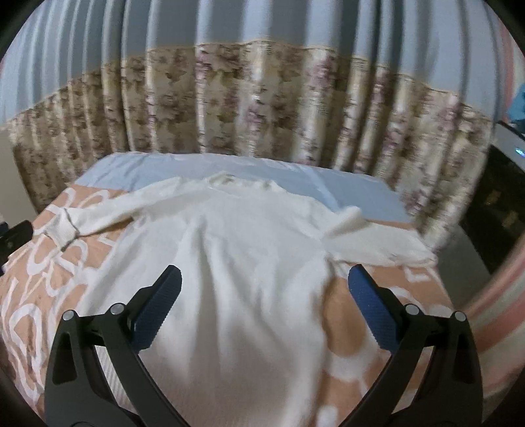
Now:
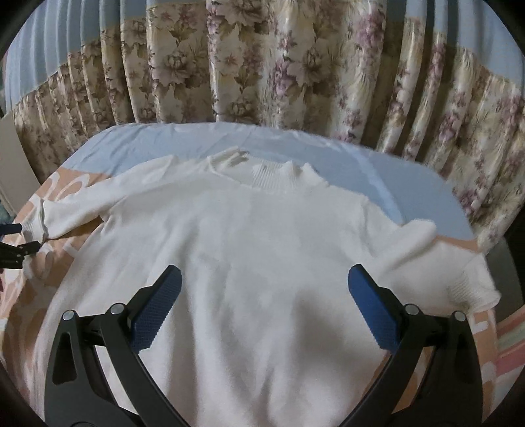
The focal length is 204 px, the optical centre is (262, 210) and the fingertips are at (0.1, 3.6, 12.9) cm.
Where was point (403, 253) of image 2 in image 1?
[336, 226]
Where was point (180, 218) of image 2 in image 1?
[193, 215]
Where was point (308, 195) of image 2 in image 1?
[274, 199]
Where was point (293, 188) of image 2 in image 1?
[265, 196]
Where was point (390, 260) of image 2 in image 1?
[329, 232]
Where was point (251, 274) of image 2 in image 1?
[244, 255]
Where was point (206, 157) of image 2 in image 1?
[204, 178]
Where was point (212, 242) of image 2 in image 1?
[216, 227]
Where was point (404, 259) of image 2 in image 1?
[338, 231]
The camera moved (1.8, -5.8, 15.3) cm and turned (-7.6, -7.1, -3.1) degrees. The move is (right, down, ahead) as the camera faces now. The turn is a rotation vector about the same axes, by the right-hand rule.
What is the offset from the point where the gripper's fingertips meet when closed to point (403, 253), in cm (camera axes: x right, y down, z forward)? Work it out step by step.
In image 1: (336, 226)
Lens distortion: too large to triangulate
Depth by eye ≈ 19.2 cm
Right of the camera ≈ 16.4 cm
Down from the camera ≈ 5.0 cm
Offset = (right, down, depth) − fingertips = (16.4, 5.0, 19.2) − (0.1, 3.6, 12.9) = (16.3, 1.4, 6.3) cm
Between the fingers? no
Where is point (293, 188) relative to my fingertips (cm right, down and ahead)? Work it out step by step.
In image 1: (265, 196)
Lens distortion: small
Corrected for the turn = (265, 196) rotated by (7.6, 7.1, 3.1) degrees = (292, 169)
Parallax in y = 169 − 188 = -19 px
Pixels from centre = 169 − 210 = -41 px
Depth = (focal length × move down − pixels from centre × move ahead) ÷ parallax = (204 × (-5.8) − (-41) × 15.3) ÷ (-19) = (-1183.2 − (-627.3)) ÷ (-19) = -555.9 ÷ (-19) = 29.3 cm
Right of the camera = (x − centre x) × depth ÷ focal length = (293 − 262) × 29.3 ÷ 204 = 4.5 cm
Down from the camera = (y − centre y) × depth ÷ focal length = (188 − 210) × 29.3 ÷ 204 = -3.2 cm
Offset = (right, down, depth) − fingertips = (4.5, -3.2, 29.3) − (0.1, 3.6, 12.9) = (4.4, -6.8, 16.4) cm
Between the fingers? no
